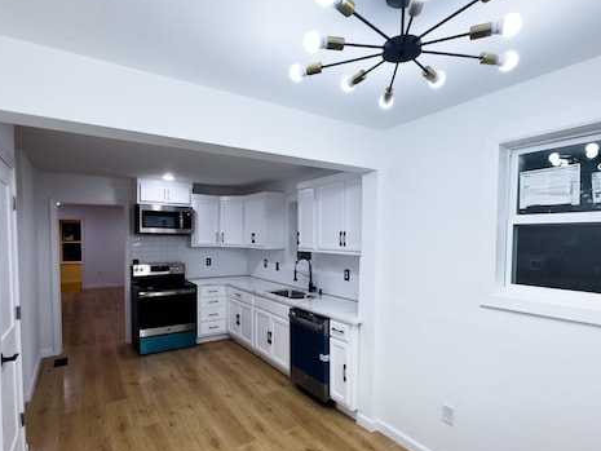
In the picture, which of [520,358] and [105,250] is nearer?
[520,358]

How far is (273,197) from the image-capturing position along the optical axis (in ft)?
16.1

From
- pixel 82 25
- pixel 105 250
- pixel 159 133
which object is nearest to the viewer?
pixel 82 25

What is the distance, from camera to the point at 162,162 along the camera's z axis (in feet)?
12.5

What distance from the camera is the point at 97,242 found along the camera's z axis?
942 centimetres

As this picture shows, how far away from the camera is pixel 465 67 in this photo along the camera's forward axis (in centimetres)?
186

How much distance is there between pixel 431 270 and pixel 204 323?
139 inches

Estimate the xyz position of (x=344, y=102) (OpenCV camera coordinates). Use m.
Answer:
(0.28, -0.78, 2.28)

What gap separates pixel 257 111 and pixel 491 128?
1.44 metres

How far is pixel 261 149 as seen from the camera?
7.27ft

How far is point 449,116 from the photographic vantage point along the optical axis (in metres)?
2.42

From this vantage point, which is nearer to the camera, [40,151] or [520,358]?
[520,358]

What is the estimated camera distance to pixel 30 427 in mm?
2650

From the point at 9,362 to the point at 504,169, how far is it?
3254 millimetres

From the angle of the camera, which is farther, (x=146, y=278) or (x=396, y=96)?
(x=146, y=278)

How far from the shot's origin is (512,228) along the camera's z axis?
2154 millimetres

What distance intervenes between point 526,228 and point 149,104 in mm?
2295

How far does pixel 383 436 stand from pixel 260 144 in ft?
8.05

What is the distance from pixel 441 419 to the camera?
2.31 meters

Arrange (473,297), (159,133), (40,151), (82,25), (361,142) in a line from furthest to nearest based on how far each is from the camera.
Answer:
(40,151)
(361,142)
(473,297)
(159,133)
(82,25)

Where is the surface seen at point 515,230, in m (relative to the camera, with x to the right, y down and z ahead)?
(1.33, 0.04, 2.16)

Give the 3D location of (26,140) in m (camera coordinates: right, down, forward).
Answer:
(-2.40, -0.74, 2.99)

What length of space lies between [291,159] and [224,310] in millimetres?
3297
